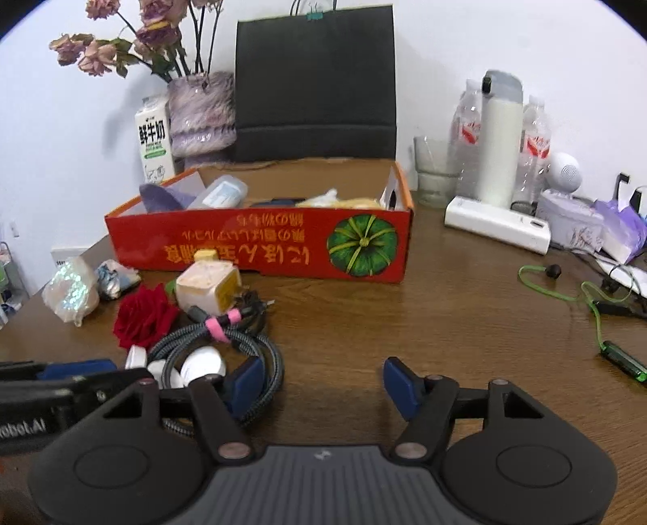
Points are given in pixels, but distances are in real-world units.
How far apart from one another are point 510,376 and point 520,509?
0.555ft

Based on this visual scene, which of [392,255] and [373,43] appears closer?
[392,255]

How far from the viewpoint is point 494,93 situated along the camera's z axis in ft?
0.972

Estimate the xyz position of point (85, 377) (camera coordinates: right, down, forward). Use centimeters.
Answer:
(-10.3, 3.7, 9.5)

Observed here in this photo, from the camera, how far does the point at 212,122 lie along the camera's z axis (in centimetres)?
42.2

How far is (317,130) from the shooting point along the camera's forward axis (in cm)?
41.3

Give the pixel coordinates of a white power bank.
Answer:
[496,224]

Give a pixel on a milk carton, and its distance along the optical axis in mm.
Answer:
(155,137), 459 mm

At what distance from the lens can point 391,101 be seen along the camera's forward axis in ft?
1.179

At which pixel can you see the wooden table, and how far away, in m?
(465, 323), 0.221 m

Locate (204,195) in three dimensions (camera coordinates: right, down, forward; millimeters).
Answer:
(-130, -104, 297)

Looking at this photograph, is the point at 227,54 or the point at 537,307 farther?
the point at 227,54

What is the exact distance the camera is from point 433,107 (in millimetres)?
450

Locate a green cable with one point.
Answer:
(566, 297)

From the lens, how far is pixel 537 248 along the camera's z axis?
311 mm

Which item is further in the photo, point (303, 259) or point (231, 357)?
point (303, 259)

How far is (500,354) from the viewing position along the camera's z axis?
7.50 inches

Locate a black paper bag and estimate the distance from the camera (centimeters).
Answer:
[316, 85], 37.6 centimeters

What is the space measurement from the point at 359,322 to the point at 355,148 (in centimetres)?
30.2

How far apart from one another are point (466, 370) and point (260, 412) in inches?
5.32

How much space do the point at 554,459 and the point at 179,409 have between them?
0.335 ft

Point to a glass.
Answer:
(435, 178)

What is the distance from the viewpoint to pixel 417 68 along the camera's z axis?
1.348ft
